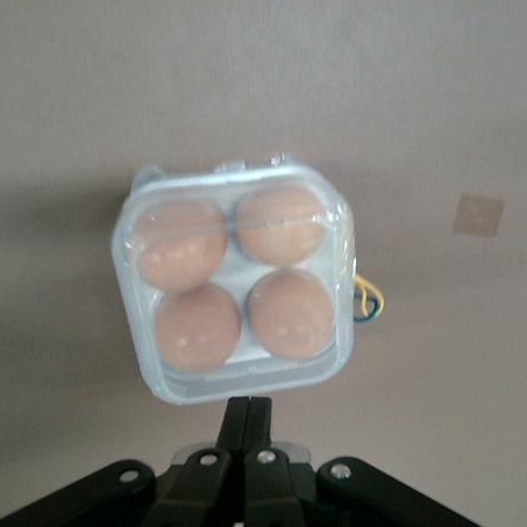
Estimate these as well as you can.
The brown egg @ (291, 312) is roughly 4cm across.
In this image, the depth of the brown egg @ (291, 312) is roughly 21cm.
